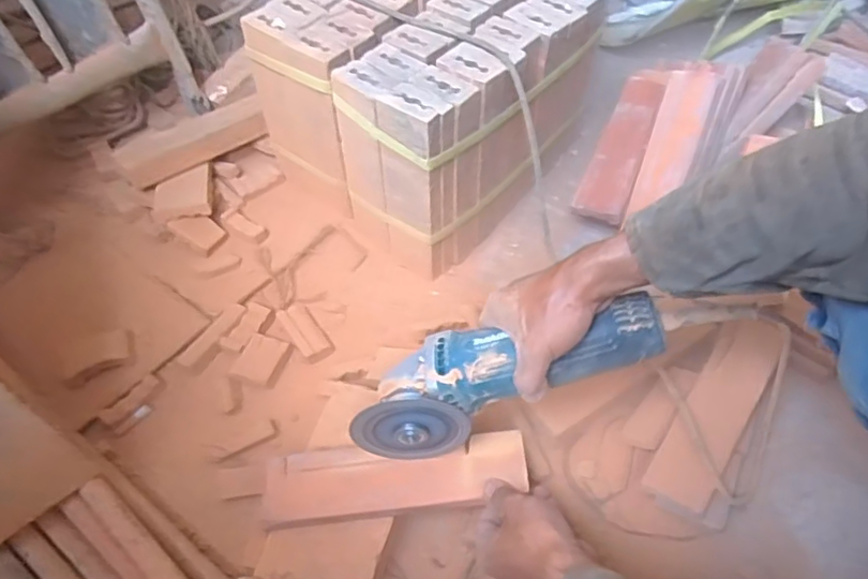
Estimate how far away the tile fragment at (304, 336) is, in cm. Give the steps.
Endpoints: (285, 307), (323, 357)
True span ~ 7.0 cm
Span in the image = sqrt((323 - 285)**2 + (357 - 307)**2) = 63 px
Focal length ~ 620 px
Distance = focal length * true span / span in the image = 620 * 7.0 / 63 = 68.9 cm
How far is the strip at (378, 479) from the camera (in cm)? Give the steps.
Endpoints: (263, 492), (527, 464)
True span ~ 23.7 cm
Span in the image = sqrt((527 - 263)**2 + (492 - 464)**2) = 265 px
Distance = focal length * true span / span in the image = 620 * 23.7 / 265 = 55.4 cm
